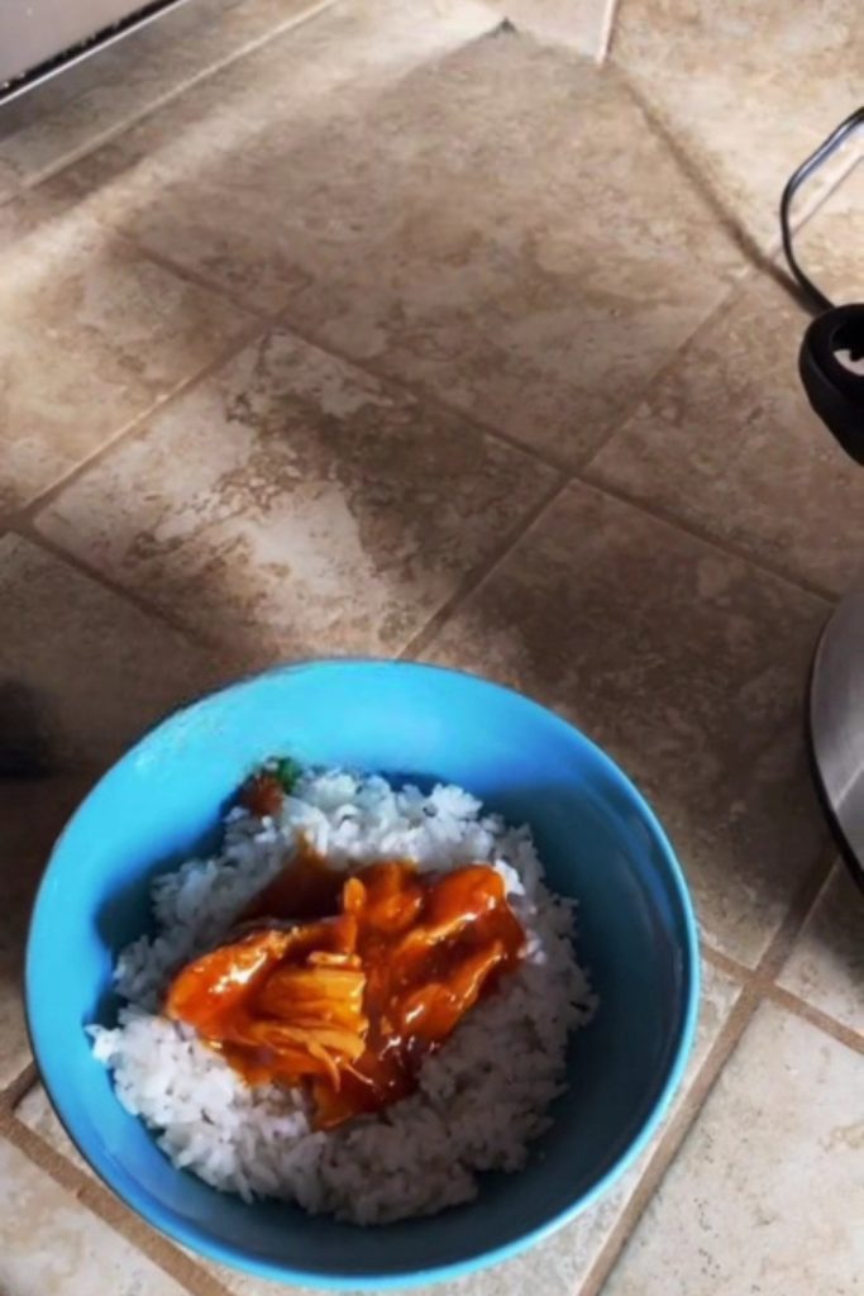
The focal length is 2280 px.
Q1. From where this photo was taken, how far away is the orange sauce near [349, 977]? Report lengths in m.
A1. 0.535 meters

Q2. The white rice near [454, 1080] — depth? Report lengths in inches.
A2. 21.6 inches

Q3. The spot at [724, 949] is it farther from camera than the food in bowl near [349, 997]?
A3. Yes

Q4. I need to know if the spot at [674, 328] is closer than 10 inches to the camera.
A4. No

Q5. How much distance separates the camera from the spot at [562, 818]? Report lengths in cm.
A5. 59.0 centimeters

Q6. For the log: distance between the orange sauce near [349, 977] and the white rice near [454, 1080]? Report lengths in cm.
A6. 3.9 centimeters

